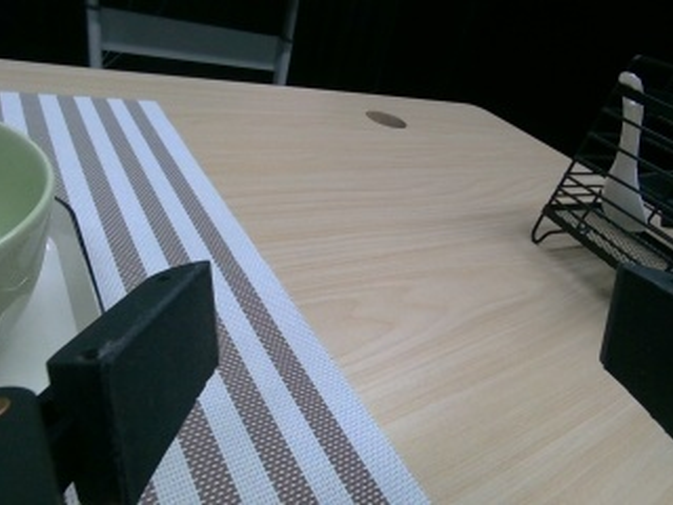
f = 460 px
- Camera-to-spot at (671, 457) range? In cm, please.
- 20.6 cm
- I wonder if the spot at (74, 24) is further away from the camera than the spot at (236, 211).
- yes
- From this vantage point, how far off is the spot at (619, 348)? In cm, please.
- 9.0 cm
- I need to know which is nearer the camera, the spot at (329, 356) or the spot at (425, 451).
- the spot at (425, 451)
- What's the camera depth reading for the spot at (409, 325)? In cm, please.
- 24.2 cm
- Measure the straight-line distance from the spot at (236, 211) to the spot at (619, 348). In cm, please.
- 24.0 cm
